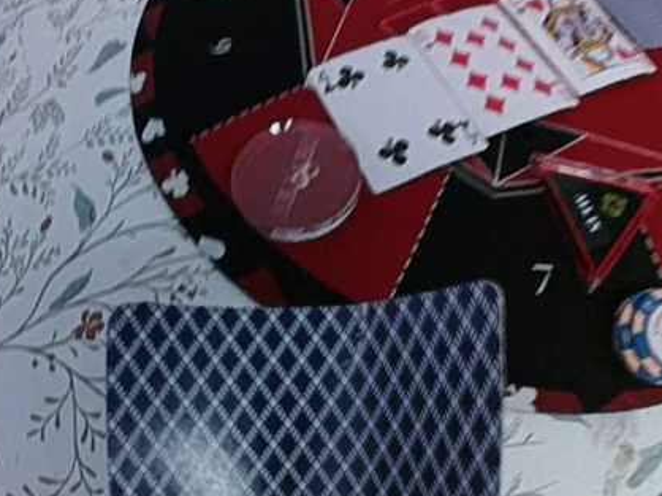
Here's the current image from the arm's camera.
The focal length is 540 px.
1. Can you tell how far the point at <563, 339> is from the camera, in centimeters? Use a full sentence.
The range from the camera to the point at <563, 339> is 20.9 centimeters.
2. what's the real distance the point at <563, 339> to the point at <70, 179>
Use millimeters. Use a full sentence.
The Euclidean distance from the point at <563, 339> to the point at <70, 179> measures 259 millimeters.
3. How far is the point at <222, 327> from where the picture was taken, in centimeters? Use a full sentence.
The distance between the lens and the point at <222, 327> is 6.3 centimeters.
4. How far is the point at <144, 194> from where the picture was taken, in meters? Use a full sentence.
Measured from the camera, the point at <144, 194> is 0.261 meters away.
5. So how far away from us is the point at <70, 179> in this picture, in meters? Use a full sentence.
The z-distance from the camera to the point at <70, 179> is 0.271 meters.
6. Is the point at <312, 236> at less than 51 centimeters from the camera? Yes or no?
Yes
